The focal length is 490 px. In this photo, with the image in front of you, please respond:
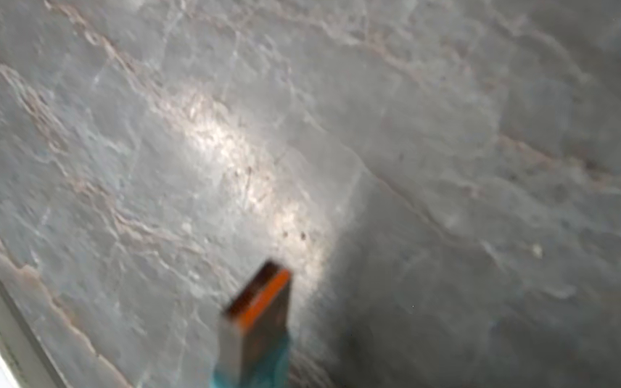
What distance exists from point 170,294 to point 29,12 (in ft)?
0.247

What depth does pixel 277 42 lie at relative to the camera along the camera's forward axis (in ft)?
0.318

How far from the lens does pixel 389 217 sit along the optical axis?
95 mm

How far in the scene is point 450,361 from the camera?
96mm

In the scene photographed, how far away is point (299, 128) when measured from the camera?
0.098 metres

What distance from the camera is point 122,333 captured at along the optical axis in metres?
0.118

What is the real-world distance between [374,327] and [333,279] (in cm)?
1.2

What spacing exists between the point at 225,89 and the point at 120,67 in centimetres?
2.8

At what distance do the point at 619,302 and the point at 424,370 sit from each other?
0.111ft

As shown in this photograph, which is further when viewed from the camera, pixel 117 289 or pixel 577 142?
pixel 117 289

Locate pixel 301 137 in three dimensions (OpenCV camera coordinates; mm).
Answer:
(-3, -11, 98)

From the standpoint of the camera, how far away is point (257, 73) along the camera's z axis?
0.325 ft

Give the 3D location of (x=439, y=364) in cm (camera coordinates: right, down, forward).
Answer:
(2.3, 2.9, 9.6)

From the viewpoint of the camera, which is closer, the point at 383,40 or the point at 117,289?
the point at 383,40

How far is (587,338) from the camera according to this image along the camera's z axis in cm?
8.9

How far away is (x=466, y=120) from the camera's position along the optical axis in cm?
8.9

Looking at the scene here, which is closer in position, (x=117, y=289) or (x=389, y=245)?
(x=389, y=245)

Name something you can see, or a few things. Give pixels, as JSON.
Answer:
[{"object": "teal USB plug", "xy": [252, 337]}]
